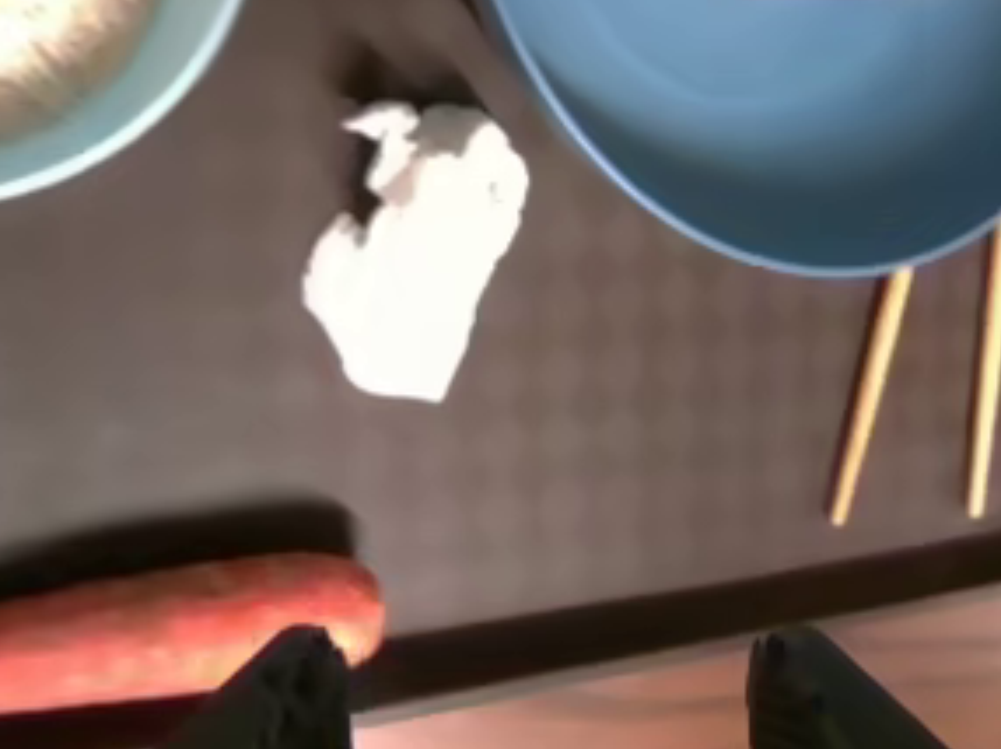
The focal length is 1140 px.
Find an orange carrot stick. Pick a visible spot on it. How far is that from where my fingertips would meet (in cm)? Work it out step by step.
Where the fingertips would meet: at (529, 685), depth ~ 9.5 cm
Orange carrot stick: at (29, 649), depth ~ 22.9 cm
Forward = object depth - fingertip depth = 22.9 - 9.5 = 13.4 cm
Right of the fingertips ~ -10.2 cm
Down from the fingertips ~ 4.0 cm
Total distance = sqrt(forward**2 + right**2 + down**2) = sqrt(13.4**2 + (-10.2)**2 + 4.0**2) = 17.3 cm
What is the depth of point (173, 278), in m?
0.252
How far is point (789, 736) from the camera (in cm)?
7.6
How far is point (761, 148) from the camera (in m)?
0.307
